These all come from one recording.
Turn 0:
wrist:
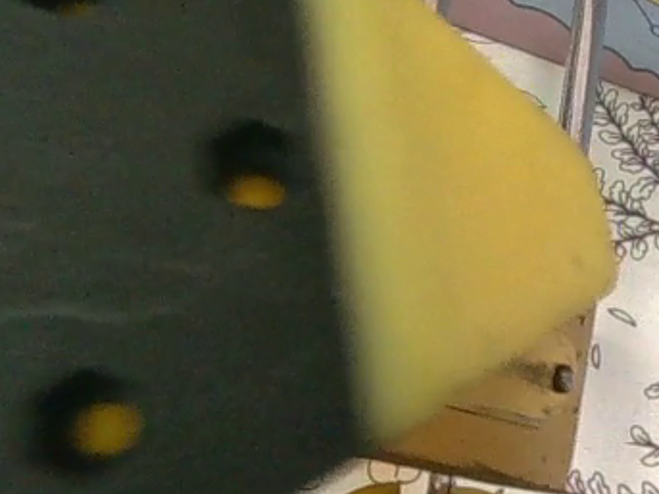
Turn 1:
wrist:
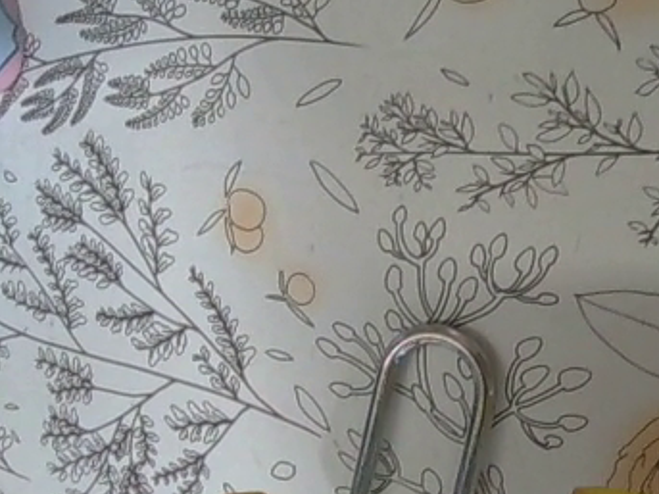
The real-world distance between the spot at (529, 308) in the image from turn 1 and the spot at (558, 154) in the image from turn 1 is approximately 0.029 metres.
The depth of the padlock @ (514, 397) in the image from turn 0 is 0.069 metres.
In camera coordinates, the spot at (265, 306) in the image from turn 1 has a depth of 0.163 metres.
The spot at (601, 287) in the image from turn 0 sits 0.067 metres from the camera.
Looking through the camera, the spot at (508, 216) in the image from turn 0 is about 0.056 metres away.
